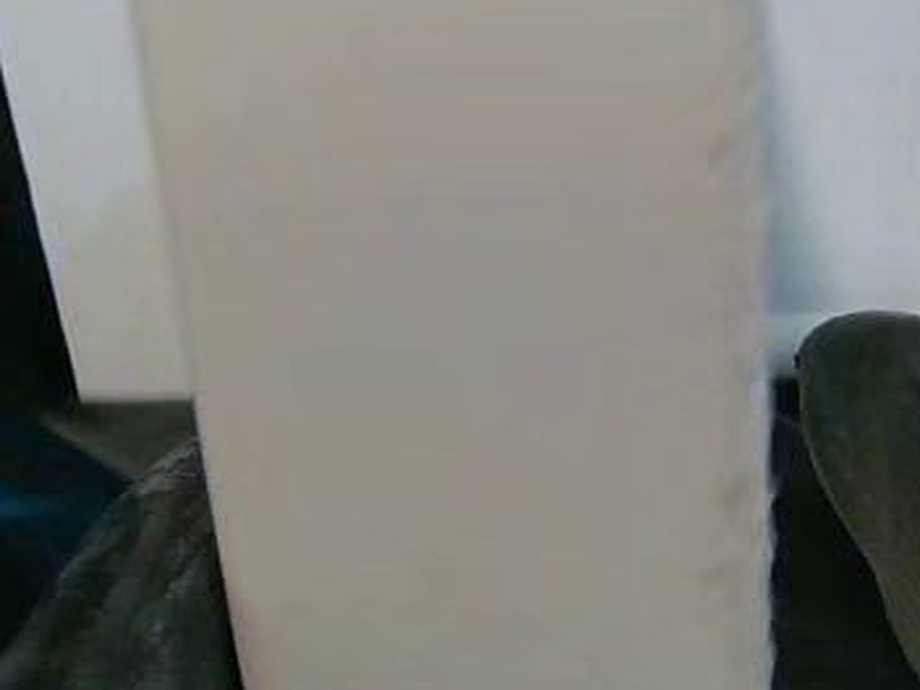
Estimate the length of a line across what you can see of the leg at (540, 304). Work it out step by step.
Real span ~ 3.4 cm
Edges: (183, 308), (760, 302)
Span in the image = sqrt((760 - 183)**2 + (308 - 302)**2) = 577 px
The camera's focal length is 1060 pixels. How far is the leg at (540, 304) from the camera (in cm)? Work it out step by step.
Distance from the camera = focal length * real span / span in the image = 1060 * 3.4 / 577 = 6.2 cm
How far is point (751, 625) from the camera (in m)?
0.065
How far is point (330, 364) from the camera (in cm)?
6.3
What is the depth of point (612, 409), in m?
0.062
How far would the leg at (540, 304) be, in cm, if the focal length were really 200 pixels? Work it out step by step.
Distance from the camera = focal length * real span / span in the image = 200 * 3.4 / 577 = 1.2 cm
